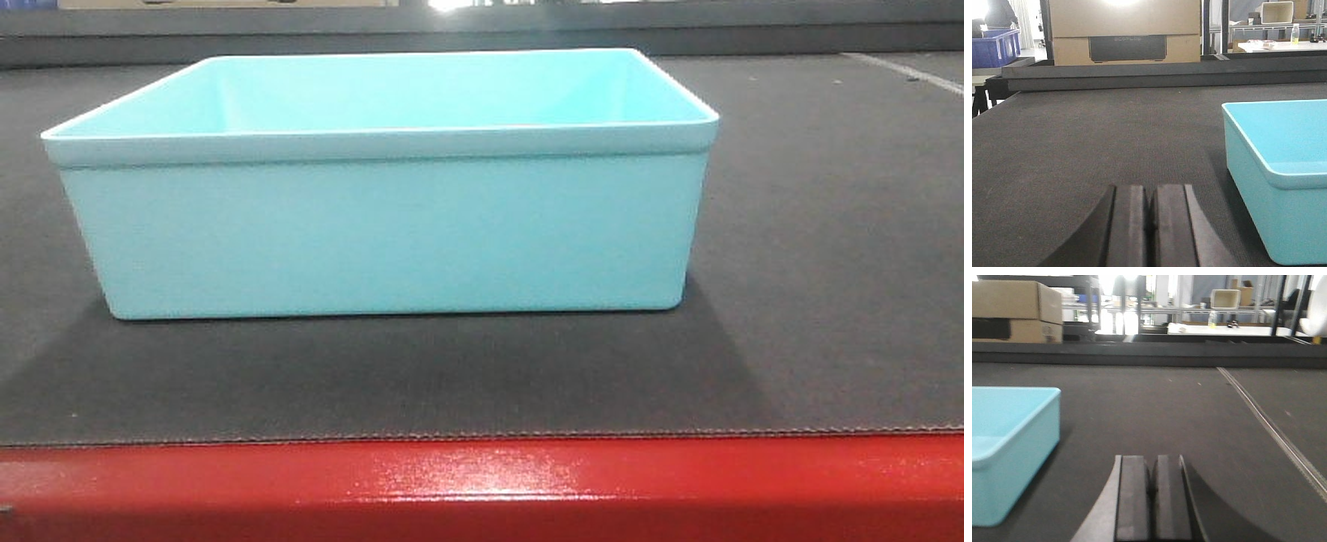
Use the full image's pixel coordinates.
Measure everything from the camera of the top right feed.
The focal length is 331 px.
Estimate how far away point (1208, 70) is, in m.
1.033
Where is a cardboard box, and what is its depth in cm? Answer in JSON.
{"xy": [1125, 28], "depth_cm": 102.6}
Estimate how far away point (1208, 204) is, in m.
0.416
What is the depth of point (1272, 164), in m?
0.509
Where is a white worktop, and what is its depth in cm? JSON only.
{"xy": [1298, 45], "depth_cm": 239.3}
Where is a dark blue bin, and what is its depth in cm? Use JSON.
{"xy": [983, 48], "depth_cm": 158.4}
